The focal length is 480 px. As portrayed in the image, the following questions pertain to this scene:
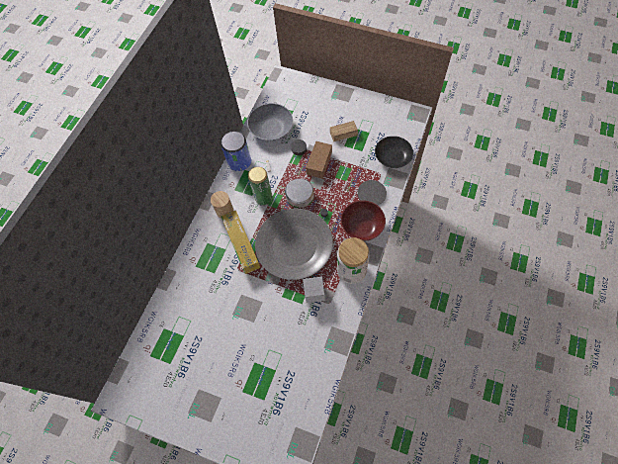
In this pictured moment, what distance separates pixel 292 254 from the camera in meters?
1.37

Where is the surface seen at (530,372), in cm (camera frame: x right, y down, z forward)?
(89.4, 56.7, 192.9)

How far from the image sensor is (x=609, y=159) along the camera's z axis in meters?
2.33

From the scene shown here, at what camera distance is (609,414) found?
72.79 inches

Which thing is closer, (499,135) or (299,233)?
(299,233)

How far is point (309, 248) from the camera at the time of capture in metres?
1.37

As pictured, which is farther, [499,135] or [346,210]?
[499,135]

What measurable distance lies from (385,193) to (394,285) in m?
0.77

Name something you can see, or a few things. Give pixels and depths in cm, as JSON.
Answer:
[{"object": "box", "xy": [318, 159], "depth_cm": 145.6}, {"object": "can", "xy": [260, 185], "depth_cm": 133.8}, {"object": "block", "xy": [343, 131], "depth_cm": 151.1}]

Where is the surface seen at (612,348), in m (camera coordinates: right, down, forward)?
(1.249, 0.481, 1.951)

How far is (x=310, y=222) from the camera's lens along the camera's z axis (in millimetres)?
1399

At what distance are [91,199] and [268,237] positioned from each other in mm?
477

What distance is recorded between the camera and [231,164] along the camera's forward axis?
1469 millimetres

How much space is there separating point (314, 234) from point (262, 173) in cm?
22.9

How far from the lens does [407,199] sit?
225.0cm

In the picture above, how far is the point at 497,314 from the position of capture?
2.04 m

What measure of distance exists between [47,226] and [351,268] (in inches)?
29.03
